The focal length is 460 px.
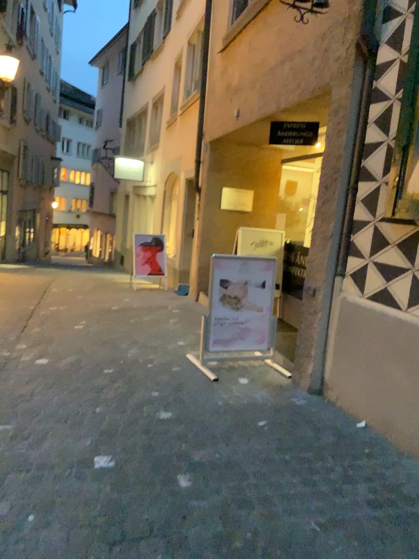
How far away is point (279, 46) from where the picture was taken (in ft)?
15.0

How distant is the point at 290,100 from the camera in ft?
14.2

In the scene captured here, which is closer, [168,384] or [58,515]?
[58,515]

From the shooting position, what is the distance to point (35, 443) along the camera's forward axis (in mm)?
2541

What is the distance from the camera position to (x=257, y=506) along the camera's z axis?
83.1 inches

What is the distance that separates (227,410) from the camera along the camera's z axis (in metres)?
3.21

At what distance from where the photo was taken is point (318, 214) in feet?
12.1

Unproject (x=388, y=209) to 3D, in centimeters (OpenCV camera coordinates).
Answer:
(119, -42, 306)

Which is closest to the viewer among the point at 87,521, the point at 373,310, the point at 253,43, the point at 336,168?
the point at 87,521

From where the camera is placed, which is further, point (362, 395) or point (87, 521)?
point (362, 395)

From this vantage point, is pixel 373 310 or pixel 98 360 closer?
pixel 373 310

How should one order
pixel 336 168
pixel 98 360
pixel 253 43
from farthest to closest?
pixel 253 43 → pixel 98 360 → pixel 336 168

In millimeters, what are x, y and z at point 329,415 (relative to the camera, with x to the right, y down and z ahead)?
(844, 988, 3230)

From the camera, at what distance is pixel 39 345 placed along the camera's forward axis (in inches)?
172

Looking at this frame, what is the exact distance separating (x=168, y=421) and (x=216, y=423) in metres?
0.31

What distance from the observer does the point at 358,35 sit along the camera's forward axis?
334 centimetres

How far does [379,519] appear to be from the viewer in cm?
209

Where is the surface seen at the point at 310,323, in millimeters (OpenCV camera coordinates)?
(814, 400, 3717)

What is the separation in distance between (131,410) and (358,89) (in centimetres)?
275

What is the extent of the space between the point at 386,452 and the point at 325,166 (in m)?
2.11

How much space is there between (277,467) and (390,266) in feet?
4.81

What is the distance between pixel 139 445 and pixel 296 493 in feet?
2.95

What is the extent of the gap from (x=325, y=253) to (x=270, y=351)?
4.33 ft
